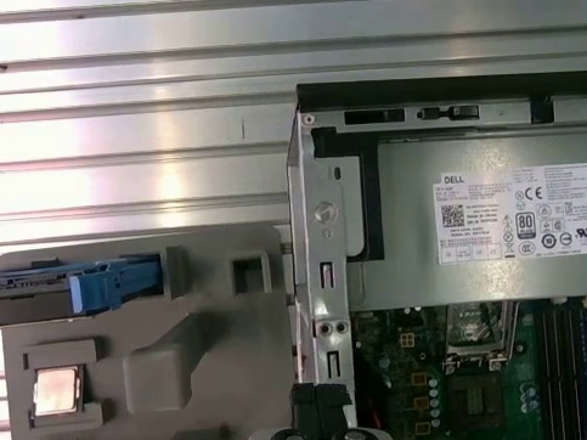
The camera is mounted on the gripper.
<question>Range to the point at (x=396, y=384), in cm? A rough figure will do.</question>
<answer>36 cm</answer>
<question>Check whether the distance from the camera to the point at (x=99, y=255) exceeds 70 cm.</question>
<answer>no</answer>
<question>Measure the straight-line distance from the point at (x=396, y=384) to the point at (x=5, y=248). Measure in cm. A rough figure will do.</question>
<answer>32 cm</answer>
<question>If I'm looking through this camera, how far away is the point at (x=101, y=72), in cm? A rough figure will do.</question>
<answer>38 cm</answer>
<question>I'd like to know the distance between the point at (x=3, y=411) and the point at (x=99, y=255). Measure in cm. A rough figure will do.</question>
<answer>14 cm</answer>
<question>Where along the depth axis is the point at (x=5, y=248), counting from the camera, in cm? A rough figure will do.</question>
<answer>37 cm</answer>
